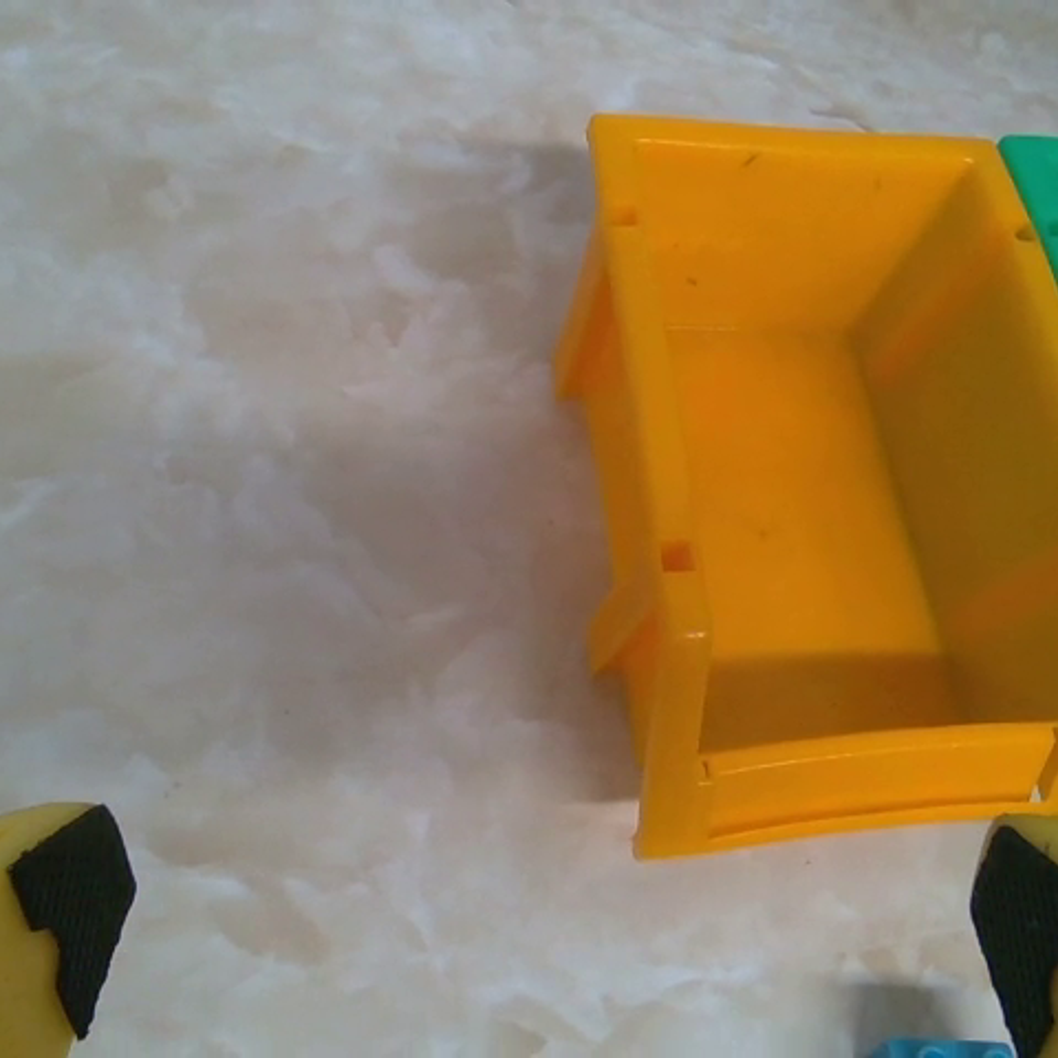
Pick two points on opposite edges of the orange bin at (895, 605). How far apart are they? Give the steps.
Actual span ≈ 18.0 cm
Edge pixels: (832, 132), (907, 820)
Apparent span = √((907 - 832)² + (820 - 132)²) = 692 px
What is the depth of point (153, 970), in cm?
20.0
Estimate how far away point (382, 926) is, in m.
0.21
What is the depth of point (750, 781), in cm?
19.4
